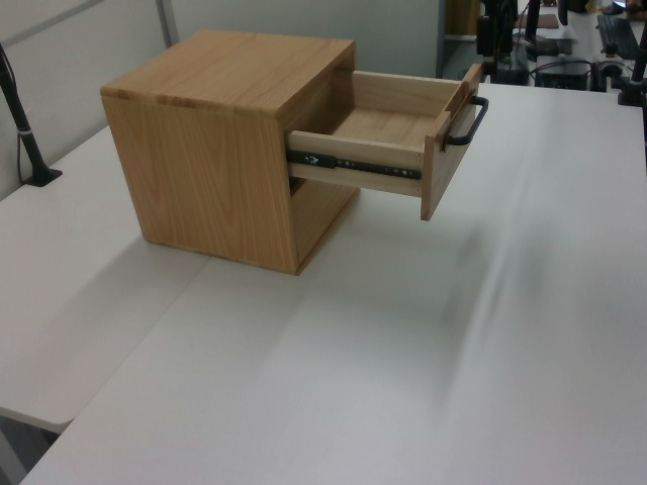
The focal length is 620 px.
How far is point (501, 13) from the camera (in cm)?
99.9
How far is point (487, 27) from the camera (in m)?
0.971
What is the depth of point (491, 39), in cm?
97.7
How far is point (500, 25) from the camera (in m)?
0.999
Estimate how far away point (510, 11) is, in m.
1.015
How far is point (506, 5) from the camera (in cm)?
101.6
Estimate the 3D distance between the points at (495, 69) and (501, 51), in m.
0.095
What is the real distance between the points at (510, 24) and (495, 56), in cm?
8.6
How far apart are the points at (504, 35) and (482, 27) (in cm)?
12.7
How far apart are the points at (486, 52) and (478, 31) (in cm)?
3.5
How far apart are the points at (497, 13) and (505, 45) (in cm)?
11.9
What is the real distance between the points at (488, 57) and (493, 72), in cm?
3.0
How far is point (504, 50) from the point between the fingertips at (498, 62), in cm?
4.3
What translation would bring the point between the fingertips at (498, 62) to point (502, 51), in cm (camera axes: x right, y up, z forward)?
1.5, 2.8, 2.9
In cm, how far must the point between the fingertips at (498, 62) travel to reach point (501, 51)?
4.4
